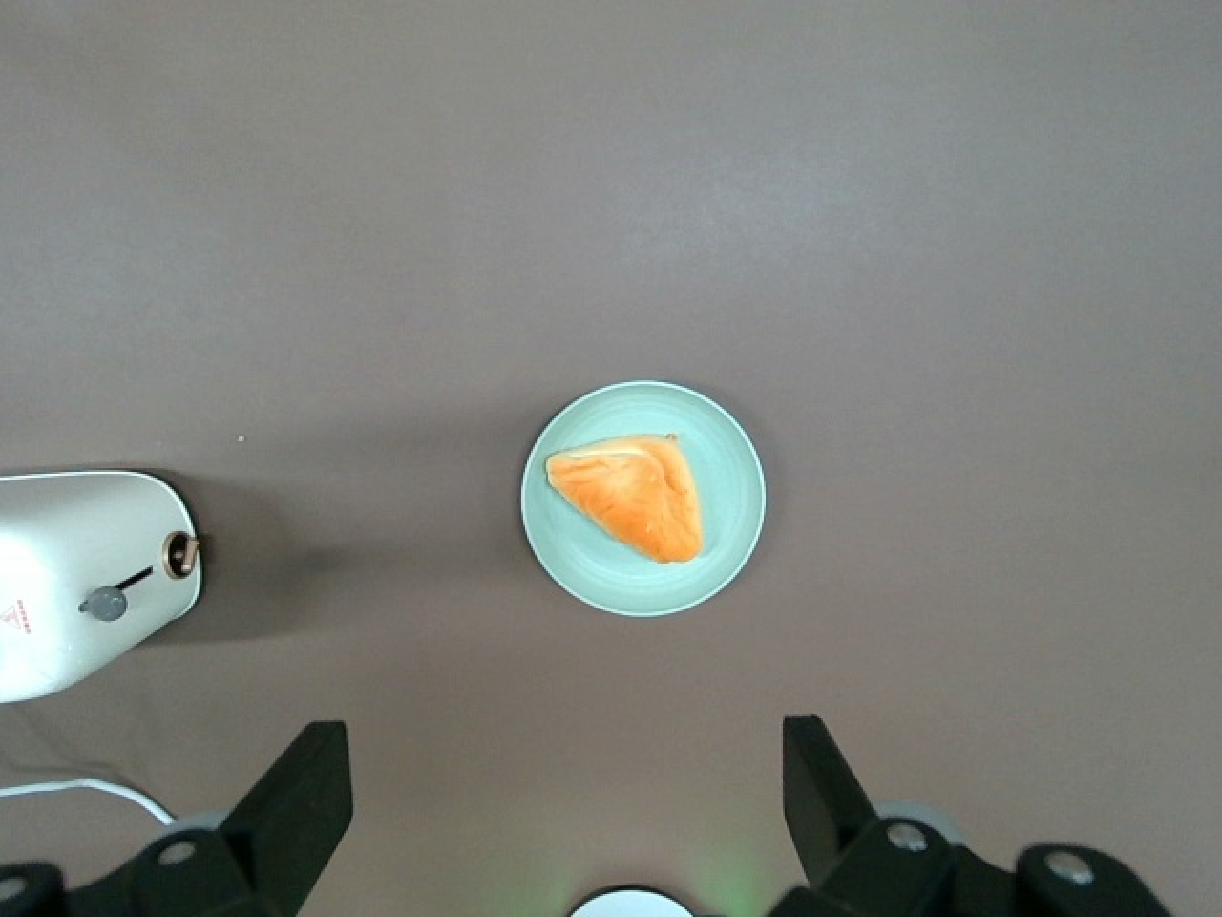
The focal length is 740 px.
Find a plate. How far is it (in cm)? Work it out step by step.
Position in the image: (613, 577)
Edges: (522, 498), (764, 498)
Size in the image = 764 - 522 = 242 px
Actual size ~ 20.1 cm
Depth = focal length * actual size / size in the image = 740 * 20.1 / 242 = 61.5 cm
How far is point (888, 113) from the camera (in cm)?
56.5
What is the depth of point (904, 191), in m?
0.576
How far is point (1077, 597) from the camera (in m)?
0.643
